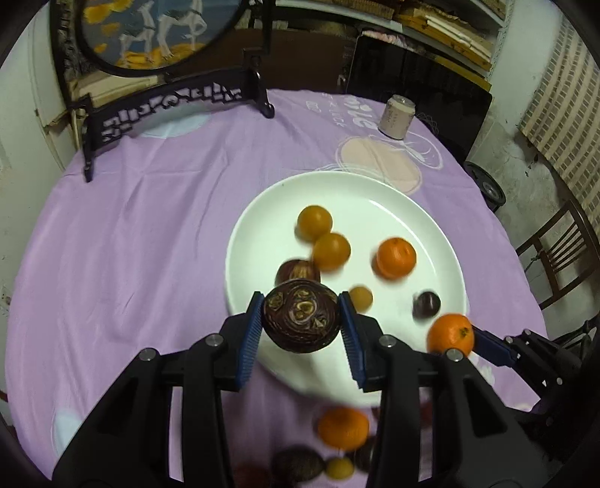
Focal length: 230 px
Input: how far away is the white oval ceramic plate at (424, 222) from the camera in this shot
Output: ~26.3 cm
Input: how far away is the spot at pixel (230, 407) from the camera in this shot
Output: ~14.5 cm
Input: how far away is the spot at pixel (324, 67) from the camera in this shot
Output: ~87.0 cm
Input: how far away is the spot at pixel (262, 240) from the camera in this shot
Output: ~22.7 cm
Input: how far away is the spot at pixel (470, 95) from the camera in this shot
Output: ~87.2 cm
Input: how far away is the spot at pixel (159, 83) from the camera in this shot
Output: ~29.0 cm
